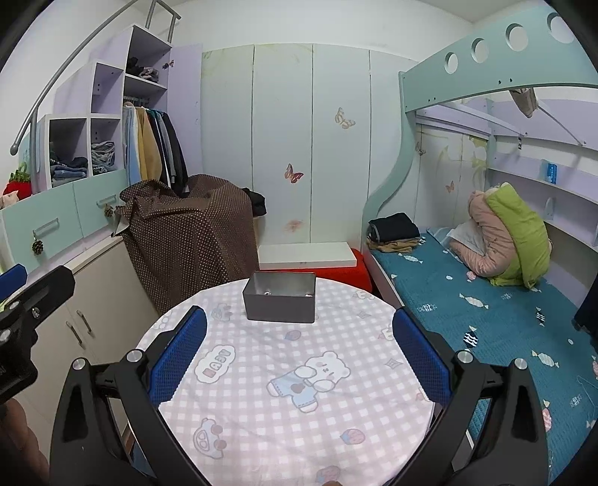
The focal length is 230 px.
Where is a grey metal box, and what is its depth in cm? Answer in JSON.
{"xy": [279, 302], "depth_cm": 43.2}
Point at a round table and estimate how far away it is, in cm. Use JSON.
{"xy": [292, 374], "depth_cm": 33.1}
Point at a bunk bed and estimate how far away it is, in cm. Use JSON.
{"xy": [467, 292], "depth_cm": 91.6}
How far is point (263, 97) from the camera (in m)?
1.277
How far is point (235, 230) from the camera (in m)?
1.028
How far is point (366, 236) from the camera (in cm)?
157.7
